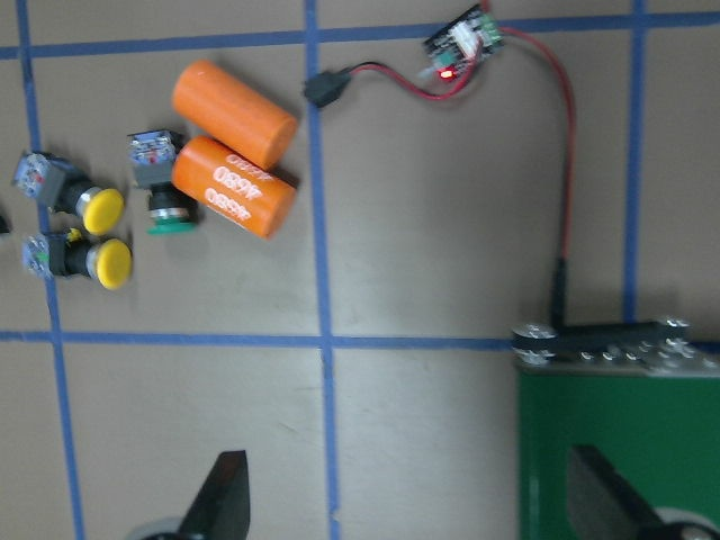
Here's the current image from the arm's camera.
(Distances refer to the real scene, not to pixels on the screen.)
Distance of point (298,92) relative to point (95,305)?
around 25.3 cm
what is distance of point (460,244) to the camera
around 41.1 cm
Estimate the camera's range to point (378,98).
around 40.3 cm
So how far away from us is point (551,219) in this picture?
around 40.1 cm
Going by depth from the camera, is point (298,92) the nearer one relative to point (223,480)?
nope
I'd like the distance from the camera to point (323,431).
around 44.5 cm
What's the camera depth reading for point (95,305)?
around 45.3 cm
